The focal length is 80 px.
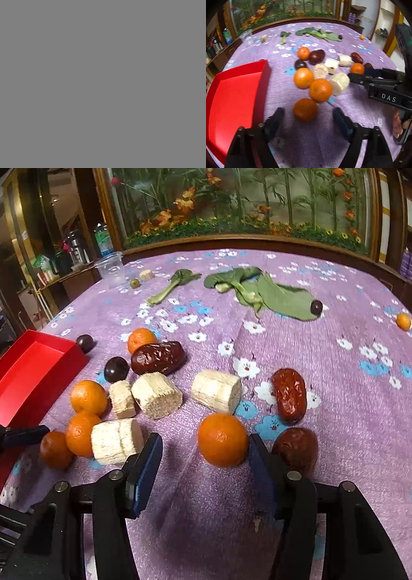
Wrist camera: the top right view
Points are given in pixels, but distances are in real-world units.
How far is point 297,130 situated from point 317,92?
0.063 metres

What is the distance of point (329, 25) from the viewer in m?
0.466

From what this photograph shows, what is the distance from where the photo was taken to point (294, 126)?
107mm

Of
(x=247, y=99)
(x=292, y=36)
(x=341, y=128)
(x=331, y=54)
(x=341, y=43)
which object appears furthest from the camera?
(x=292, y=36)

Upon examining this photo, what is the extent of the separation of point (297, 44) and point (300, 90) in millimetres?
179

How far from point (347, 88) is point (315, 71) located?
72mm

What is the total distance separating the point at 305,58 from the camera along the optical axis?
0.584ft

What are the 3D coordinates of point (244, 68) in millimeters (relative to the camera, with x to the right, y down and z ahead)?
(-163, -46, 146)

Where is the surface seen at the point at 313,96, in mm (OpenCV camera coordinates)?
(6, 14, 115)

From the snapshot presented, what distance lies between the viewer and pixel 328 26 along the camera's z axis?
0.433 metres

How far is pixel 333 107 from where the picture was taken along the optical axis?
12.4cm

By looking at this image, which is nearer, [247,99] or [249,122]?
[249,122]

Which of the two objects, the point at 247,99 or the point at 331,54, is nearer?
the point at 247,99

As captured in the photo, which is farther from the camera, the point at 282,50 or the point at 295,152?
the point at 282,50

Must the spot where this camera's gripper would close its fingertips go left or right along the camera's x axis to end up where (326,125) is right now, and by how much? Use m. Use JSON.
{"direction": "right", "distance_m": 0.027}

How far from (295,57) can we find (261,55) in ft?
0.427

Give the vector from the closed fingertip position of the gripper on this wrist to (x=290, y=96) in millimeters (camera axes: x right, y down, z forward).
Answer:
(-31, -18, 5)

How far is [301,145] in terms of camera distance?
9.1 centimetres

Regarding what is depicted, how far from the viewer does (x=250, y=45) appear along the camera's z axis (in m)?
0.291

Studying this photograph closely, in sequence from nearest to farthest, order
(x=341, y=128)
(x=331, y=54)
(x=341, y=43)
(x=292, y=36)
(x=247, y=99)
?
(x=341, y=128)
(x=247, y=99)
(x=331, y=54)
(x=341, y=43)
(x=292, y=36)

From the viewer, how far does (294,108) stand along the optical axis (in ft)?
0.336

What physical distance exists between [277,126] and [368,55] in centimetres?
36.5

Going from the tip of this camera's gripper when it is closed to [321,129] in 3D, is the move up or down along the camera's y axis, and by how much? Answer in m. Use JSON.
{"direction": "down", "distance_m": 0.028}

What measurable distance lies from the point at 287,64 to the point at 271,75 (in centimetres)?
4.8

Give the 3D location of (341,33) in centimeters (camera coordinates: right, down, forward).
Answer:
(19.2, -31.5, 35.7)

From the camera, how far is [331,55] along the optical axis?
7.94 inches

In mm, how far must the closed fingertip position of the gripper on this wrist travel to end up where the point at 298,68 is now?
81
